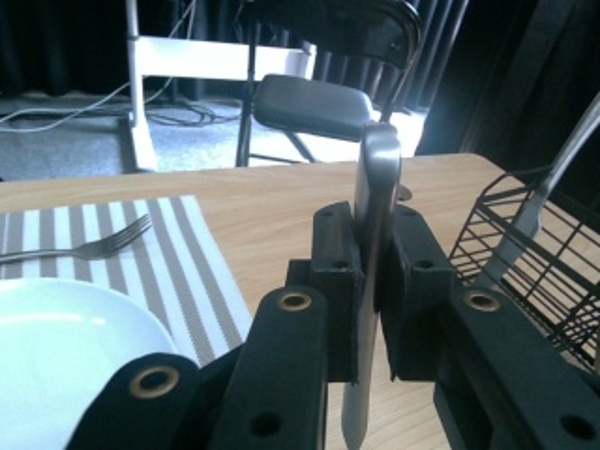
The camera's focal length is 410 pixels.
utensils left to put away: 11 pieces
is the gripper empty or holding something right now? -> it's holding a shiny metal utensil between its jaws.
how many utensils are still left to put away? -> there are 11 pieces left to put away.
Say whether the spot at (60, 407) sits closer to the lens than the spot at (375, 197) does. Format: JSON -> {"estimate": false}
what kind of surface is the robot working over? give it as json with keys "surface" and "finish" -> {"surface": "table", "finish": "light wood"}
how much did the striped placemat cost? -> can't tell from a photo
